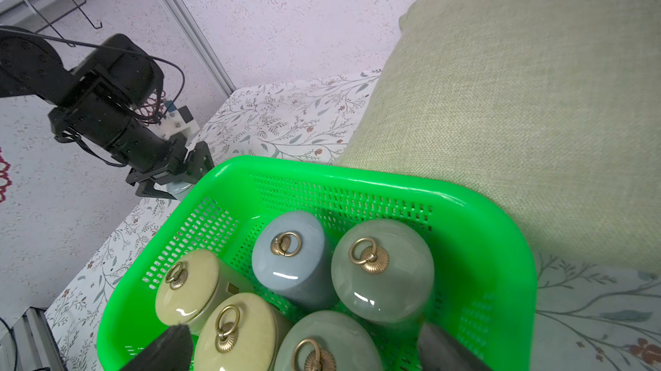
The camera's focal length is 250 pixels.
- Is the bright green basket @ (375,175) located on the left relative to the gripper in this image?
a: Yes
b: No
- b
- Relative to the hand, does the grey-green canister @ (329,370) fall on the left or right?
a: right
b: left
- a
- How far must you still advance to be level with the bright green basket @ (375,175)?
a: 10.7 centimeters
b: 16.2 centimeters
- b
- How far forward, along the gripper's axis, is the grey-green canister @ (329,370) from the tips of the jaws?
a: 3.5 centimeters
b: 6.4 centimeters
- a
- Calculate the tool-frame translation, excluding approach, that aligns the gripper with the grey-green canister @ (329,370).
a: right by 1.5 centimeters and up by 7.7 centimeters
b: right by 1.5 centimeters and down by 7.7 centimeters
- b
